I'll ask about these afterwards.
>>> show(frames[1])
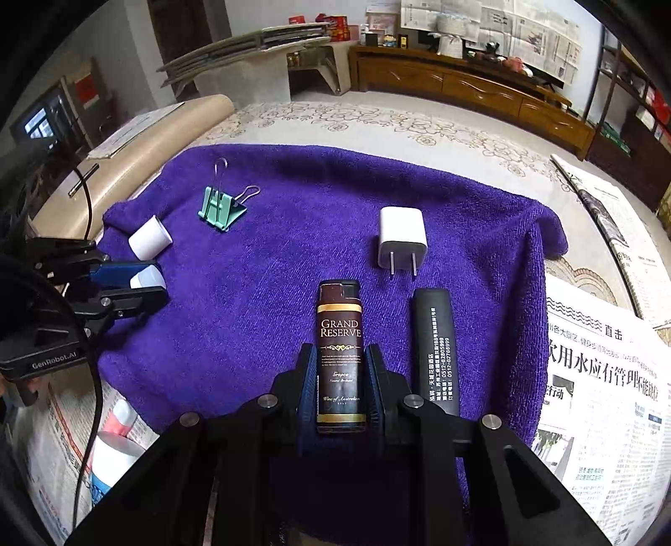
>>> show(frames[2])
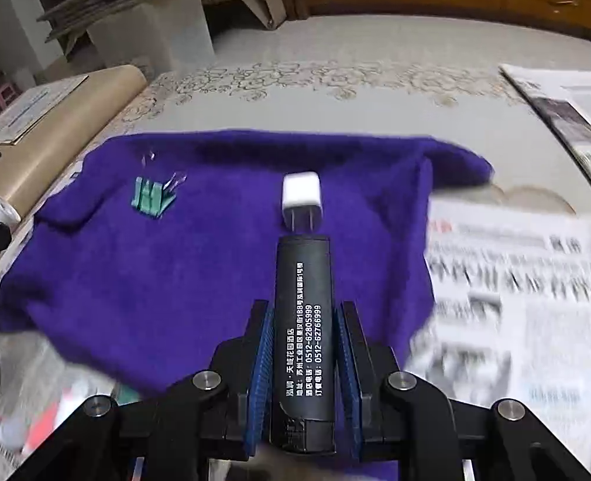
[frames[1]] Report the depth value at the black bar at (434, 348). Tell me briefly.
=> I'd say 4.6 in.
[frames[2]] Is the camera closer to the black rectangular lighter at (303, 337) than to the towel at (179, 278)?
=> yes
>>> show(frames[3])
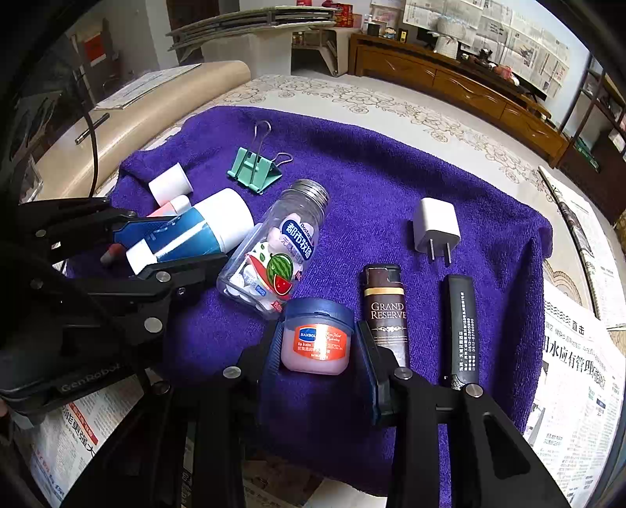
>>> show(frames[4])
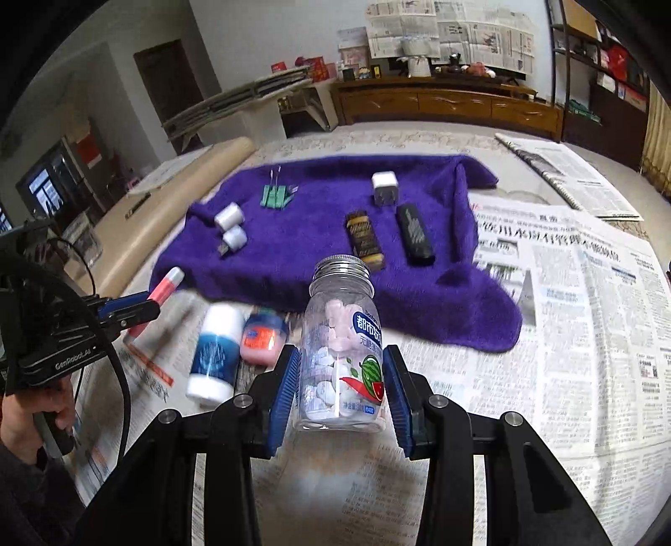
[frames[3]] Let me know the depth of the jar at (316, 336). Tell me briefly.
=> Around 4.2 in.
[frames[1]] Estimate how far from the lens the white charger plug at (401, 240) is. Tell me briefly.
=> About 5.3 in.
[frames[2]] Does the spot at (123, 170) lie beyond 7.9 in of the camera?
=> yes
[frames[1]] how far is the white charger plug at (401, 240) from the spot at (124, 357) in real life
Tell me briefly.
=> Approximately 7.8 in.
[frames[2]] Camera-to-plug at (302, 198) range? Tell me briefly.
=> It's about 9.6 in away.
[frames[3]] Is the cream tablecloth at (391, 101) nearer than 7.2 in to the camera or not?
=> no
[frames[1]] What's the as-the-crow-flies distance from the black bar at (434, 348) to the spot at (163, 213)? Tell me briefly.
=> I'd say 10.1 in.
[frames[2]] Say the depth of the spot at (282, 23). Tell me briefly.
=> About 71.8 in.
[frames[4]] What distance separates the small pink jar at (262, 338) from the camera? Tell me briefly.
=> Roughly 7.1 in from the viewpoint.
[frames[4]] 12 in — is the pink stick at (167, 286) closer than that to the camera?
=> yes
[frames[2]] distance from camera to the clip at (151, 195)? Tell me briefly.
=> 11.9 in or so.
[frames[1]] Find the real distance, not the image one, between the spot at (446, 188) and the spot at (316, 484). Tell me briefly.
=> My estimate is 7.5 in.
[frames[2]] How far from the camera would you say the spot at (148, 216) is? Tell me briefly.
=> Roughly 12.0 in from the viewpoint.
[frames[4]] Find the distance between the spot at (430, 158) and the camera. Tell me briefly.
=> It's about 10.7 in away.
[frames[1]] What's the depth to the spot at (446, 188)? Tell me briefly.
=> 6.2 in or so.
